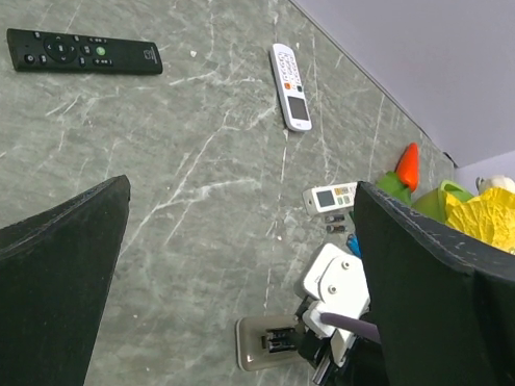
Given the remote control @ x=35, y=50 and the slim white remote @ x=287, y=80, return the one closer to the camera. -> That's the remote control.
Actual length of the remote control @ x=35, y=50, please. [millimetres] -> Around 151 mm, longest side.
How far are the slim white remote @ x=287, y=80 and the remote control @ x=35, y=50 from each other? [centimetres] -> About 35.1 cm, straight-line.
